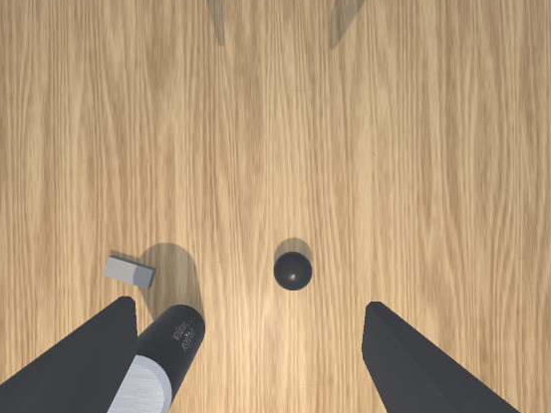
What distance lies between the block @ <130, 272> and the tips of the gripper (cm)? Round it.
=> about 28 cm
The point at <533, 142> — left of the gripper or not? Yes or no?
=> no
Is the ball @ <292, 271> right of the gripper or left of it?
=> right
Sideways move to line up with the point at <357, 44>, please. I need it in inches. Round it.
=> 4 in to the right
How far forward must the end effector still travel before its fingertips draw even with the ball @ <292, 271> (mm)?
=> about 203 mm
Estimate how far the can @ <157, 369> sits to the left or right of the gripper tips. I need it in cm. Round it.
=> 6 cm to the left
